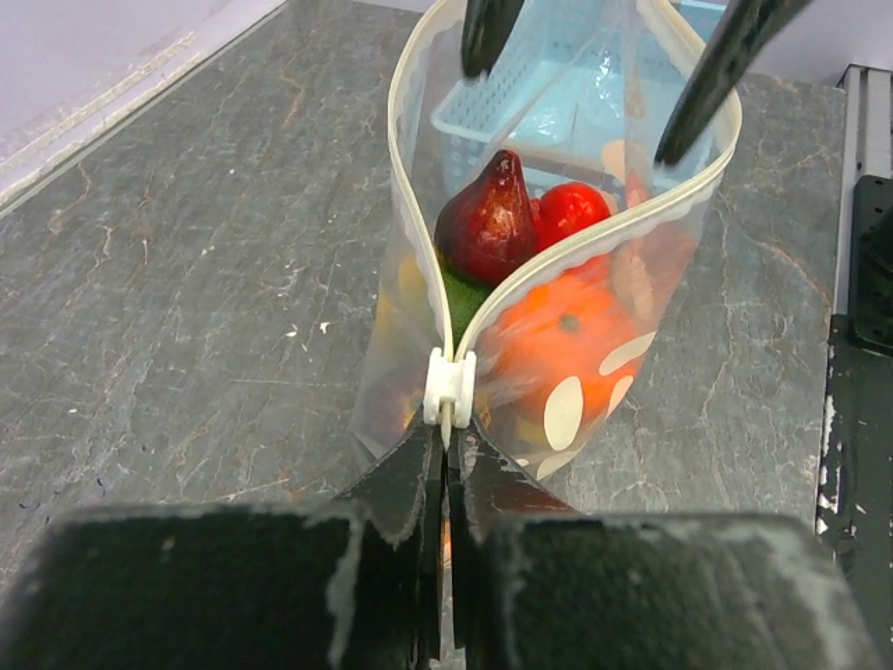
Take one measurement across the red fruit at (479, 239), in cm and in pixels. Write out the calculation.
Real span ≈ 5.1 cm
Endpoints: (452, 267), (526, 193)
Apparent span = √((526 − 452)² + (267 − 193)²) = 105 px
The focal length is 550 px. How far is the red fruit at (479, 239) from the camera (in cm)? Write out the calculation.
Distance from the camera = focal length × real span ÷ apparent span = 550 × 5.1 ÷ 105 = 26.7 cm
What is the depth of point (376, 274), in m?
0.446
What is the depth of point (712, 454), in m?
0.347
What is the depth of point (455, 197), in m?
0.275
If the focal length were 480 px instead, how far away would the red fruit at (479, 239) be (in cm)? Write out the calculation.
Distance from the camera = focal length × real span ÷ apparent span = 480 × 5.1 ÷ 105 = 23.3 cm
